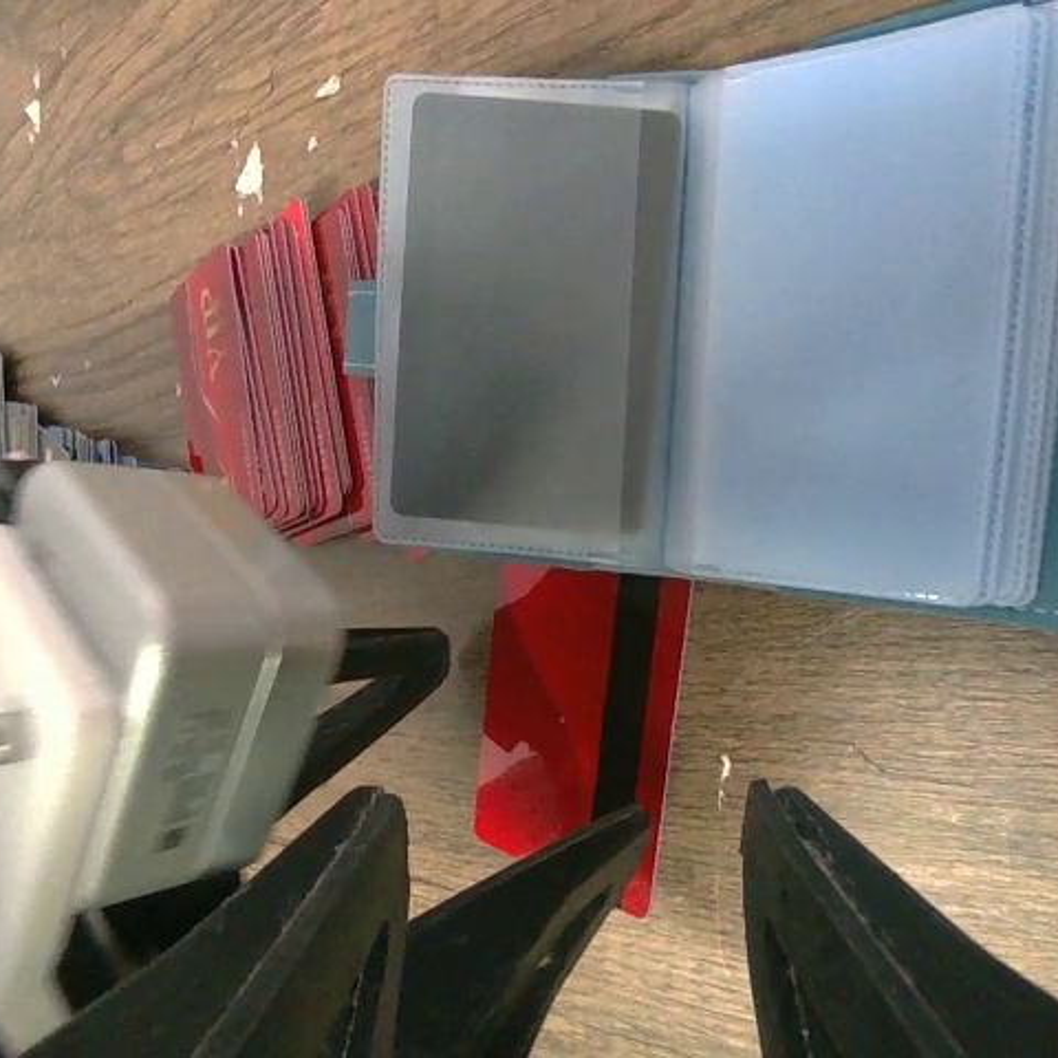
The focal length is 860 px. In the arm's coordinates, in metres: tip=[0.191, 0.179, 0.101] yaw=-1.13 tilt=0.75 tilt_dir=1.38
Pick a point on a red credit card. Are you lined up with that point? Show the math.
Red credit card: at (587, 640)
Going straight down, the gripper lands at: (852, 699)
Offset right in the picture ≈ -0.061 m
Offset up in the picture ≈ 0.006 m
Picture right, in the arm's axes = (cos(yaw), sin(yaw)) = (cos(-1.13), sin(-1.13)) = (0.427, -0.904)
Picture up, in the arm's axes = (-sin(yaw), cos(yaw)) = (0.904, 0.427)
Move = offset right × picture right + offset up × picture up = -0.061 × (0.427, -0.904) + 0.006 × (0.904, 0.427) = (-0.021, 0.058) m
Goal = tip + move = (0.191, 0.179) + (-0.021, 0.058) = (0.170, 0.237) m
Length of the move = √((-0.021)² + 0.058²) = 0.062 m
Lined up (within 0.02 m)? 0.062 ≥ 0.02, so no
